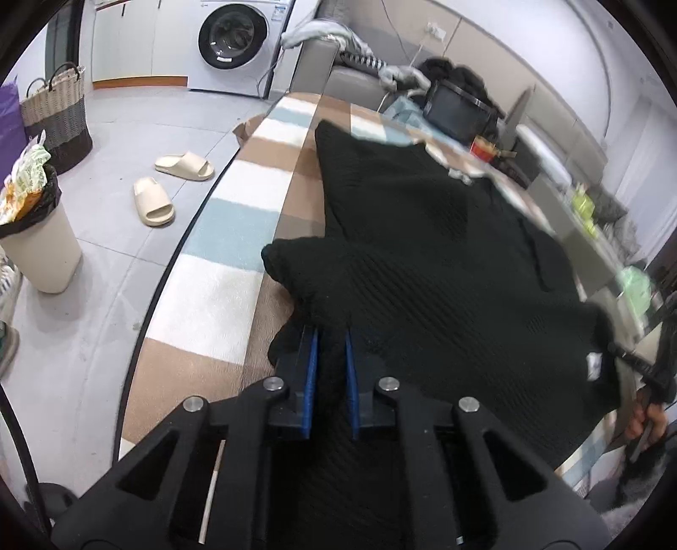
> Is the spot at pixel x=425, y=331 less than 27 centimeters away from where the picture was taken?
Yes.
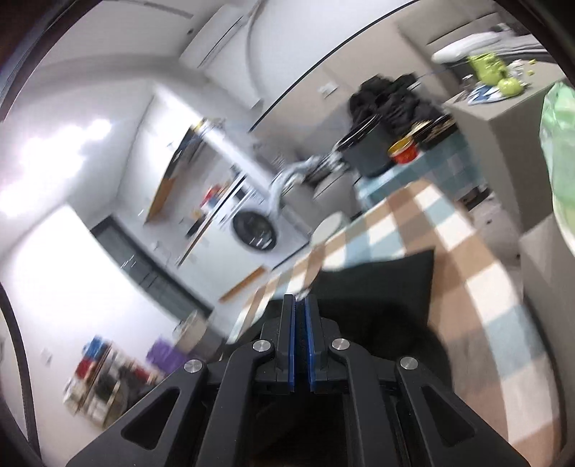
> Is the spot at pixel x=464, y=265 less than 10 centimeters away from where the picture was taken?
No.
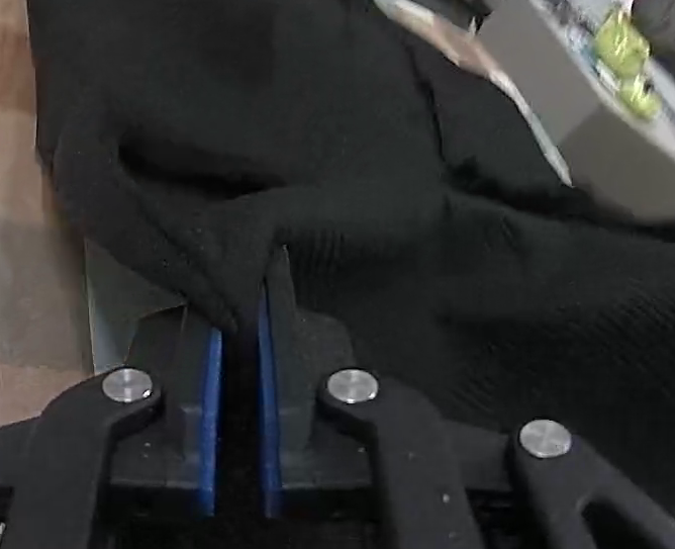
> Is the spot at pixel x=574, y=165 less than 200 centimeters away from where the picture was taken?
Yes.
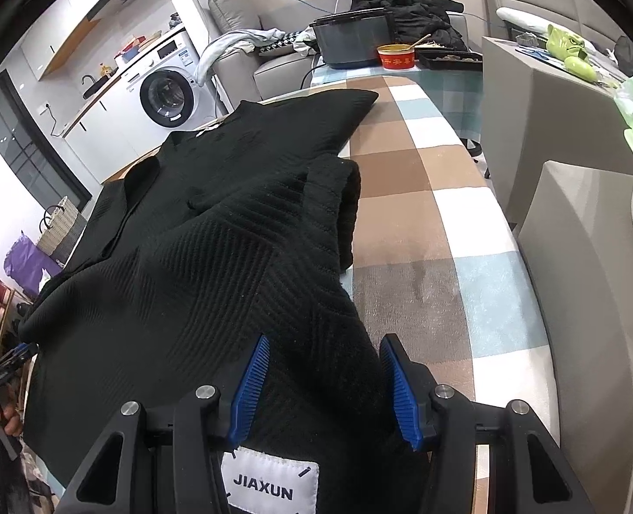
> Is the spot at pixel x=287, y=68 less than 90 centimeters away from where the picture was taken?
No.
